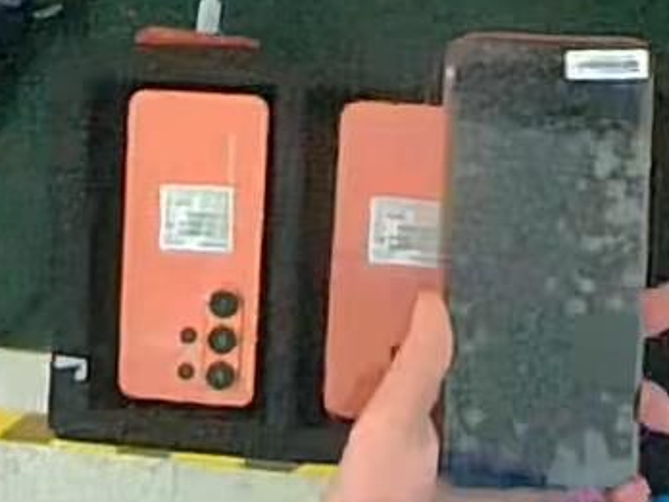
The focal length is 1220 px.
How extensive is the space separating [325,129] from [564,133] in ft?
0.687

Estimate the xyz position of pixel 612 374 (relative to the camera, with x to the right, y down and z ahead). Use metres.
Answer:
(0.105, 0.046, 0.464)

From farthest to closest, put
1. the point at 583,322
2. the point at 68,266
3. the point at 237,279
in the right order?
the point at 68,266 > the point at 237,279 > the point at 583,322

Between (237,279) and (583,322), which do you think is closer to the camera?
(583,322)

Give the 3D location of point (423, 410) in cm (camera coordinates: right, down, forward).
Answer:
(3.3, 5.9, 45.5)

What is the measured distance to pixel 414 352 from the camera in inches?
17.80

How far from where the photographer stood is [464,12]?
63.7 centimetres

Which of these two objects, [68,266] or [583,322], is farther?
[68,266]

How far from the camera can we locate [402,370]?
45.1 centimetres

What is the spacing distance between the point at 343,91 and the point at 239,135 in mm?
60

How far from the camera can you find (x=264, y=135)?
64.8 cm

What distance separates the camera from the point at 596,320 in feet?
1.517

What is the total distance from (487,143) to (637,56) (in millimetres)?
65

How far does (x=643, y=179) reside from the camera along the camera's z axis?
1.505 ft

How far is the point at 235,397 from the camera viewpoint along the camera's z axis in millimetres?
676

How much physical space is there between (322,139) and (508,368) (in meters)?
0.220

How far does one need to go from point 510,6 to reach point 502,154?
0.654ft

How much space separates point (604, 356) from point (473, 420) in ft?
0.180

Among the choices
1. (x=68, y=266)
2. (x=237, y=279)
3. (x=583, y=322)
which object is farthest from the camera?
(x=68, y=266)

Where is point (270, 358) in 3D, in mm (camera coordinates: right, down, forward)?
(-35, 58, 668)

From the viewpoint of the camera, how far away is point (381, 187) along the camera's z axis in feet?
2.119

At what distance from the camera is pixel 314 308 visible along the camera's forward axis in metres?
0.654
